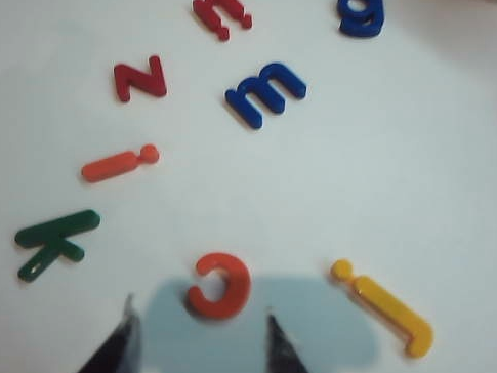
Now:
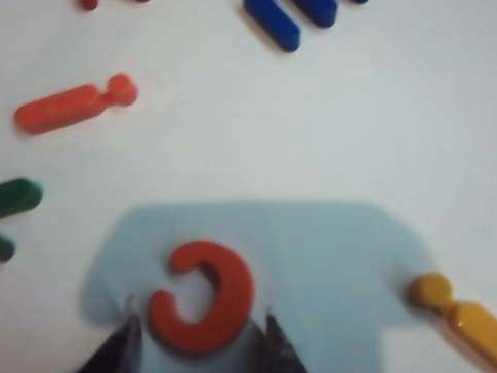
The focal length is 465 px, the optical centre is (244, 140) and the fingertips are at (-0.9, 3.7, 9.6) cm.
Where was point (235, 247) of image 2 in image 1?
[237, 255]
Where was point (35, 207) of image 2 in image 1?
[96, 228]
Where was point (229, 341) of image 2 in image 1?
[236, 312]
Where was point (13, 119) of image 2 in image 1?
[80, 173]
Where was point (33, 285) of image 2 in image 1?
[98, 276]
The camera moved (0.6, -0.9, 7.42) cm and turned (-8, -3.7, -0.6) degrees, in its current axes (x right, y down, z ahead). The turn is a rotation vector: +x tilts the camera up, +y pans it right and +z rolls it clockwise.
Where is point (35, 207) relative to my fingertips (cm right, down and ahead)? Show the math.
In image 1: (96, 228)
Lens distortion: small
Without the rotation = (96, 228) rotated by (8, 3.7, 0.6) degrees = (130, 160)
Shift in x = 130 - 35 = 95 px
Pixels from centre = 130 - 244 = -114 px
Depth = (focal length · move right - pixels from centre · move ahead) / shift = (465 · 0.6 - (-114) · 7.42) / 95 = (279 - (-845.88)) / 95 = 1124.88 / 95 = 11.8 cm
Right of the camera = (x - centre x) · depth / focal length = (35 - 244) · 11.8 / 465 = -5.3 cm
Down from the camera = (y - centre y) · depth / focal length = (207 - 140) · 11.8 / 465 = 1.7 cm
Offset = (right, down, depth) - fingertips = (-5.3, 1.7, 11.8) - (-0.9, 3.7, 9.6) = (-4.4, -2.0, 2.2) cm
Between the fingers? no
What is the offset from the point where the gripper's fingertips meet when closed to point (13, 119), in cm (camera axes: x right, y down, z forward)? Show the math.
In image 1: (80, 173)
Lens distortion: small
Without the rotation = (80, 173) rotated by (8, 3.7, 0.6) degrees = (113, 106)
Shift in x = 113 - 13 = 100 px
Pixels from centre = 113 - 244 = -131 px
Depth = (focal length · move right - pixels from centre · move ahead) / shift = (465 · 0.6 - (-131) · 7.42) / 100 = (279 - (-972.02)) / 100 = 1251.02 / 100 = 12.5 cm
Right of the camera = (x - centre x) · depth / focal length = (13 - 244) · 12.5 / 465 = -6.2 cm
Down from the camera = (y - centre y) · depth / focal length = (119 - 140) · 12.5 / 465 = -0.6 cm
Offset = (right, down, depth) - fingertips = (-6.2, -0.6, 12.5) - (-0.9, 3.7, 9.6) = (-5.3, -4.3, 2.9) cm
Between the fingers? no
